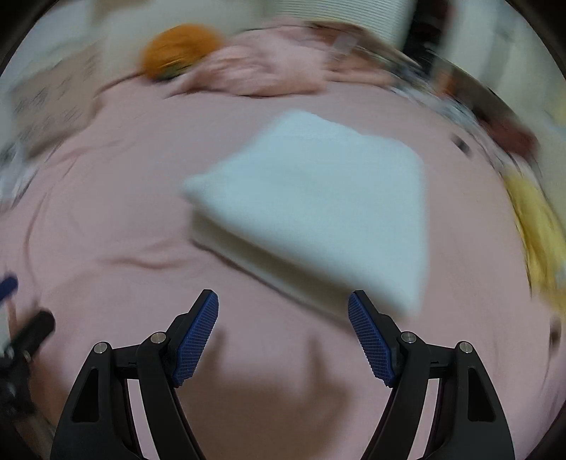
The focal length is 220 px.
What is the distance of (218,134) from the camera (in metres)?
0.337

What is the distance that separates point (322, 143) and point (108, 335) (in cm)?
29.2

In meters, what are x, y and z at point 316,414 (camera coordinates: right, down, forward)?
(0.026, 0.133, 0.122)

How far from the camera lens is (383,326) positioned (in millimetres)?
80

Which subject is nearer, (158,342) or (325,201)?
(158,342)

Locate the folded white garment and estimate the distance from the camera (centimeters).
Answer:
(318, 202), 16.5 centimeters

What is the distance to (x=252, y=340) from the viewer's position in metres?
0.155

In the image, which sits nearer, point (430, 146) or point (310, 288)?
point (310, 288)

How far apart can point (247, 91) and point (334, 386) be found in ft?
2.020

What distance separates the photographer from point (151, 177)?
0.827ft

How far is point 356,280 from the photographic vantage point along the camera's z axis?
0.437ft

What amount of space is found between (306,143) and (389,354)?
0.709ft

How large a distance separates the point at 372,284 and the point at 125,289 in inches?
8.13

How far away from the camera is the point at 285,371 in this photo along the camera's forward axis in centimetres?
14.3

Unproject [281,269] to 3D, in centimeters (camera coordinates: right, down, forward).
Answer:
(0.0, 2.6, 17.8)

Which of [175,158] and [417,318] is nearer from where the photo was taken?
[417,318]

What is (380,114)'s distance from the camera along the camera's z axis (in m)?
0.560

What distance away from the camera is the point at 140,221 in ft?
0.680
